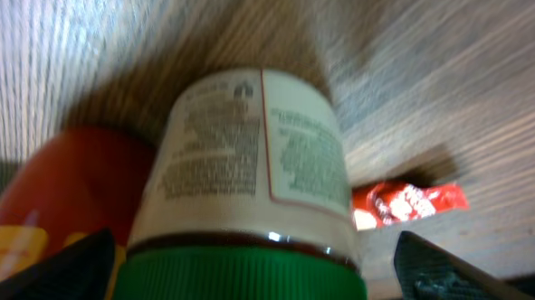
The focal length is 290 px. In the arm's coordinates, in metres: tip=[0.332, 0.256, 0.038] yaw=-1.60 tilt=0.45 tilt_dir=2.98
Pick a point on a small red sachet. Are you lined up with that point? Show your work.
Small red sachet: pixel (390, 201)
Where the gripper would land: (262, 128)
Gap right in the image ≈ 0.066 m
Gap up in the image ≈ -0.038 m
Image right, in the arm's axes = (cos(yaw), sin(yaw)) = (cos(-1.60), sin(-1.60)) = (-0.029, -1.000)
Image up, in the arm's axes = (-sin(yaw), cos(yaw)) = (1.000, -0.029)
Move = gap right × image right + gap up × image up = 0.066 × (-0.029, -1.000) + (-0.038) × (1.000, -0.029) = (-0.040, -0.065) m
Target = tip + move = (0.332, 0.256) + (-0.040, -0.065) = (0.292, 0.191) m
Distance to move = √((-0.040)² + (-0.065)²) = 0.076 m
Lined up (within 0.02 m)? 0.076 ≥ 0.02, so no
